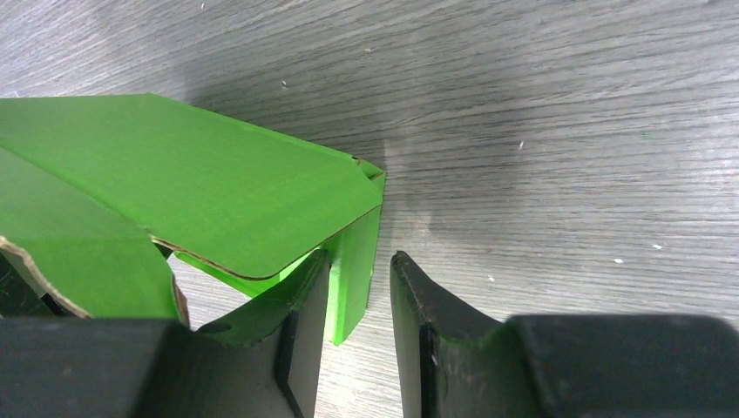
required lateral move for the paper box seen at (137, 170): left
